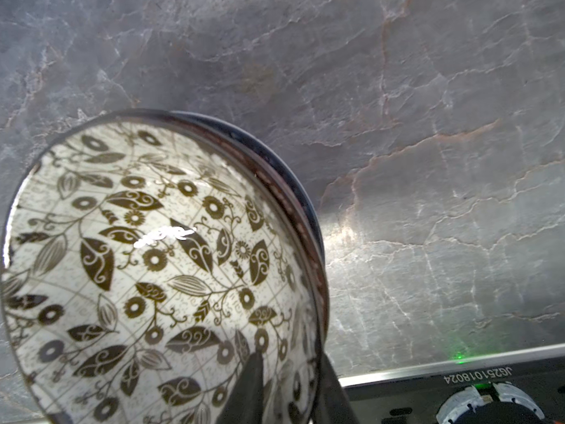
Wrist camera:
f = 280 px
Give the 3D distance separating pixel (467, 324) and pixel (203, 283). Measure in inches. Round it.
7 inches
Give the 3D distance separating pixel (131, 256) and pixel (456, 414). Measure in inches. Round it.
9 inches
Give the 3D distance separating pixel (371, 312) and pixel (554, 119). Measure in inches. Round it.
6 inches
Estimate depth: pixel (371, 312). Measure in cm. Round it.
18 centimetres
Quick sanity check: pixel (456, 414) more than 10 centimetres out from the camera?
yep
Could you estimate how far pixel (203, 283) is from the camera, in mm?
151 millimetres
